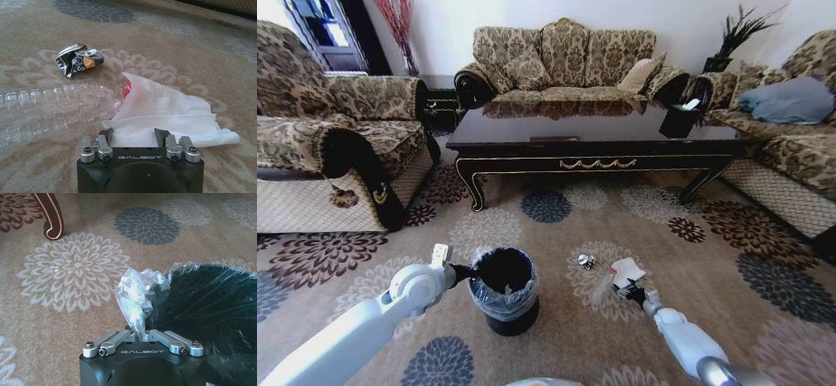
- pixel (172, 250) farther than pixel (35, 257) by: 0.114m
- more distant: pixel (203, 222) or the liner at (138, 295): Pixel (203, 222)
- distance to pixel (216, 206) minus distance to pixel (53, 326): 0.603m
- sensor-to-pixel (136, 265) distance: 0.698m
